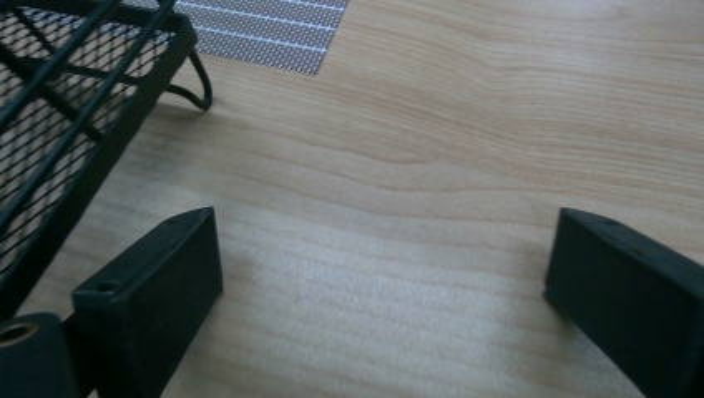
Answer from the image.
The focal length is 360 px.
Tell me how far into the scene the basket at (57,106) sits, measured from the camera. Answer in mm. 73
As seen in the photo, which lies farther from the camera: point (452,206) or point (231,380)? point (452,206)
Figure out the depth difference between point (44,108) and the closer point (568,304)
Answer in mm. 48
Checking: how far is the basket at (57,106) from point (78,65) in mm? 65
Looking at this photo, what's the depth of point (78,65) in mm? 122
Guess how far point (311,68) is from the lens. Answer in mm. 136
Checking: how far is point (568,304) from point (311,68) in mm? 112
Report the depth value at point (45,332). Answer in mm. 50
